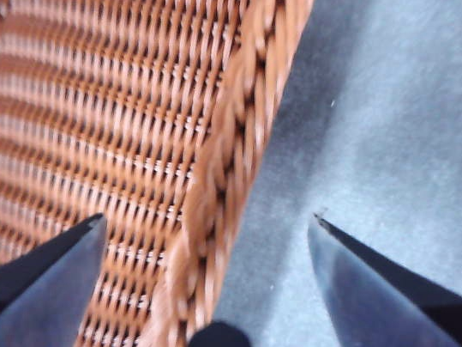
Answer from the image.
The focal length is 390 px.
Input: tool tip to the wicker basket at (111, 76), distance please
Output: Approximately 4.2 in.
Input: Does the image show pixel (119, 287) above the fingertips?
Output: No.
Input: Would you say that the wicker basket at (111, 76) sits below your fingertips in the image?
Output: No.
